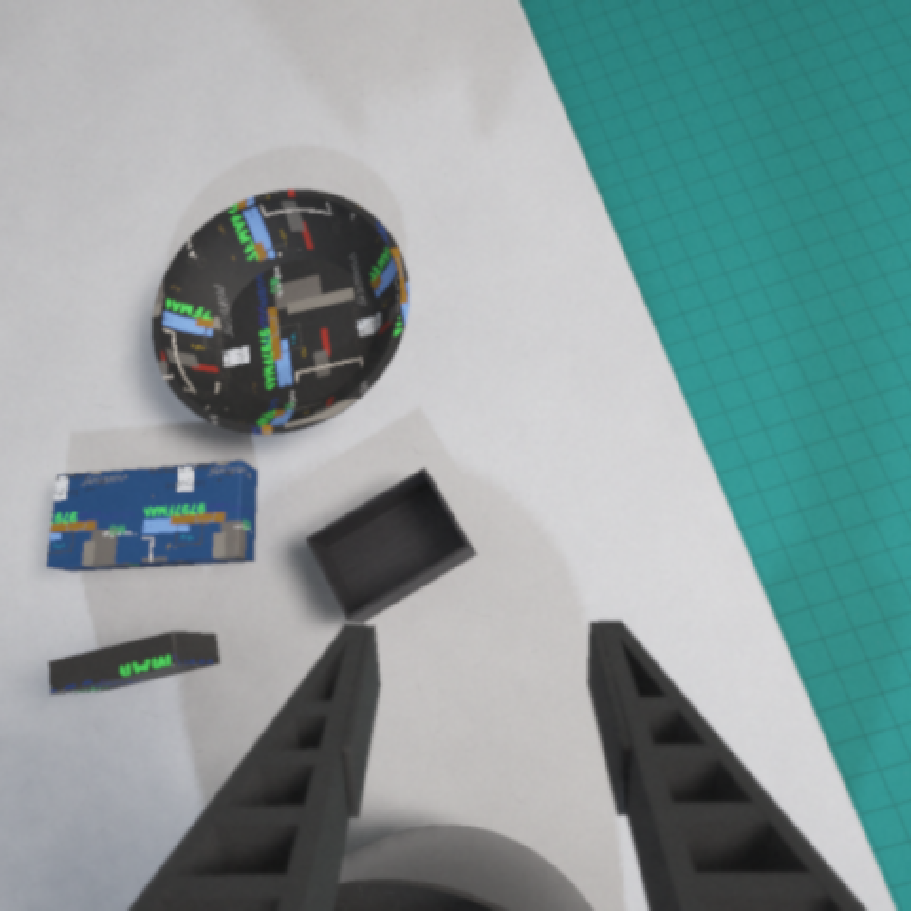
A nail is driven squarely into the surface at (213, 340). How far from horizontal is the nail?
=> ~47°
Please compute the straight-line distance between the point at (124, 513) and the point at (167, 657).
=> ~83 mm
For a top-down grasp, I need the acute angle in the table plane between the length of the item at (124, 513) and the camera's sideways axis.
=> ~2°
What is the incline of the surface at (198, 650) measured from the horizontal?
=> ~90°
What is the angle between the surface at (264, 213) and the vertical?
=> ~27°
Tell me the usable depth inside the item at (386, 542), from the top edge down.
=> ~26 mm
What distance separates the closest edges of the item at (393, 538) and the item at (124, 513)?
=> ~35 mm
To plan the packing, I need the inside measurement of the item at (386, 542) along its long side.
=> ~60 mm
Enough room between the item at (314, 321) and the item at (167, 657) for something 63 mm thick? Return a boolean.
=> true
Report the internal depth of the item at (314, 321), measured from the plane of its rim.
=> ~28 mm
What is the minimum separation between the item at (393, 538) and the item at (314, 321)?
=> ~43 mm
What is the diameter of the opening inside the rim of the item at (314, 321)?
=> ~125 mm
